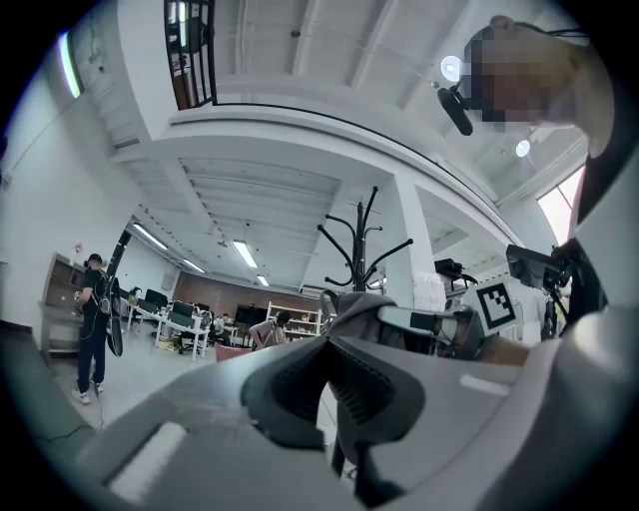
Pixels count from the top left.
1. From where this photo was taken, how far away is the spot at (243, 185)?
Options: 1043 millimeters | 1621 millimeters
1621 millimeters
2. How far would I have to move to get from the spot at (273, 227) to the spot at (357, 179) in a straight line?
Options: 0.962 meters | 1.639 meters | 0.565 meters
1.639 meters
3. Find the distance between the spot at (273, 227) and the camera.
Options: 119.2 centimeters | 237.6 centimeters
237.6 centimeters
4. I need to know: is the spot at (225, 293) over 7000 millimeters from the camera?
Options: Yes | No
No
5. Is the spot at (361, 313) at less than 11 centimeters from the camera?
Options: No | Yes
No
